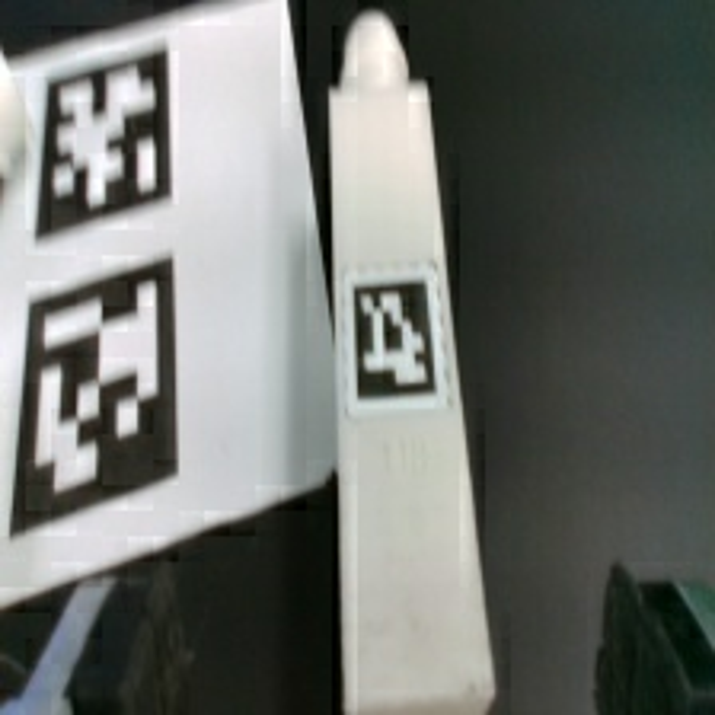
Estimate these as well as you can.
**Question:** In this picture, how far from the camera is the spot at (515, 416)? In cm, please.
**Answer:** 15.3 centimeters

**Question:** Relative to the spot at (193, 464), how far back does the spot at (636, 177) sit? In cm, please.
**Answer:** 3.4 centimeters

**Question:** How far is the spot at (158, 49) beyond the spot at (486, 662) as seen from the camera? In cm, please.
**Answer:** 10.3 centimeters

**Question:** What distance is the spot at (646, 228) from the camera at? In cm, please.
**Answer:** 17.5 centimeters

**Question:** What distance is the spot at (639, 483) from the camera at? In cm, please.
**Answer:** 14.6 centimeters

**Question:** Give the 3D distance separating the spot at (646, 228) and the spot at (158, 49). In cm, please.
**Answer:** 18.9 centimeters

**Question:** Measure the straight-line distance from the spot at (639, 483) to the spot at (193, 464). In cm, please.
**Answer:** 13.0 centimeters

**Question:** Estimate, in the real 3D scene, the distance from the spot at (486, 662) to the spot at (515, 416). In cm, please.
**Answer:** 6.1 centimeters

